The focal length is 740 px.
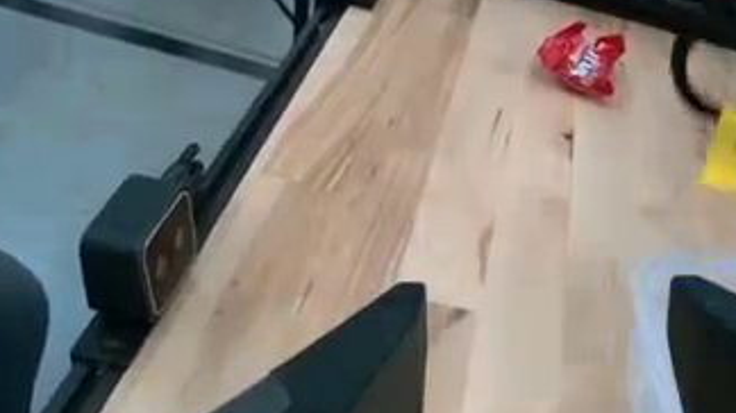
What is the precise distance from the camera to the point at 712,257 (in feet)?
1.366

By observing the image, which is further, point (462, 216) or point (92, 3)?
point (92, 3)

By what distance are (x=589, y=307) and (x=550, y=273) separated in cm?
2.8

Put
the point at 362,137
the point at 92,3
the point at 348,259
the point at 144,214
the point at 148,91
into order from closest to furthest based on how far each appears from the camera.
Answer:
the point at 144,214 < the point at 348,259 < the point at 362,137 < the point at 148,91 < the point at 92,3

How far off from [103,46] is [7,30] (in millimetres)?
213

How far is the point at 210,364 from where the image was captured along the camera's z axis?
0.329 m

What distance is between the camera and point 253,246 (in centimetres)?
38.1

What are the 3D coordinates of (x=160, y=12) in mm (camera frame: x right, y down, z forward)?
(-535, -511, 2038)

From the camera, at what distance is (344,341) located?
83 mm

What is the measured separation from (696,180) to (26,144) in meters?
1.447

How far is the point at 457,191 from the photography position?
431 mm

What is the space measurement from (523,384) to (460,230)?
10.2cm

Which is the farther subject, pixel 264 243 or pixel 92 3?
pixel 92 3

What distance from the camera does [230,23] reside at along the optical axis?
2.041 m

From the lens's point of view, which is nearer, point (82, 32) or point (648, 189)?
point (648, 189)

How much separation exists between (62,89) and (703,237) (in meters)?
1.596

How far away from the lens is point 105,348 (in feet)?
1.068

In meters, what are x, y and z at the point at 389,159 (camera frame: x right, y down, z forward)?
(0.014, -0.028, 0.444)

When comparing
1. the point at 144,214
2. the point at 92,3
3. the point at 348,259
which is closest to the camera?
the point at 144,214

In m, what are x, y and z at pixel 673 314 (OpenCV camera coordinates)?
(0.043, 0.015, 0.100)

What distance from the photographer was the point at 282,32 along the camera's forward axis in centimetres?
205.0

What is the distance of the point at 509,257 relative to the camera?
0.397 meters

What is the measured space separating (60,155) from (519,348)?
1418mm
